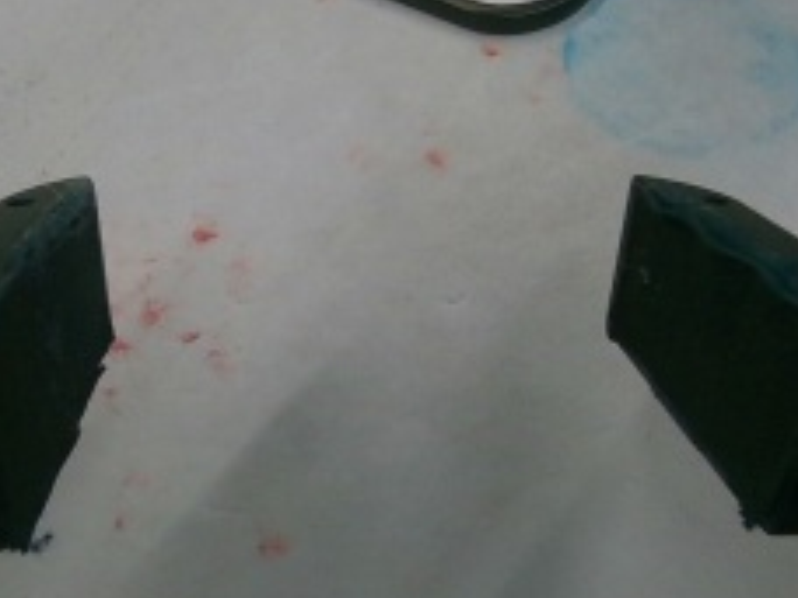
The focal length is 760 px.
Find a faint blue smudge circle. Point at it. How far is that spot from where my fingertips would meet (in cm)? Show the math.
Where the fingertips would meet: pixel (355, 243), depth ~ 10.8 cm
Faint blue smudge circle: pixel (691, 71), depth ~ 14.5 cm
Forward = object depth - fingertip depth = 14.5 - 10.8 = 3.7 cm
Right of the fingertips ~ 6.6 cm
Down from the fingertips ~ -3.5 cm
Total distance = sqrt(forward**2 + right**2 + down**2) = sqrt(3.7**2 + 6.6**2 + (-3.5)**2) = 8.3 cm
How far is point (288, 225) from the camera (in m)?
0.142
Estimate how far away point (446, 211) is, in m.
0.138
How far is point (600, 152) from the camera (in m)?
0.139
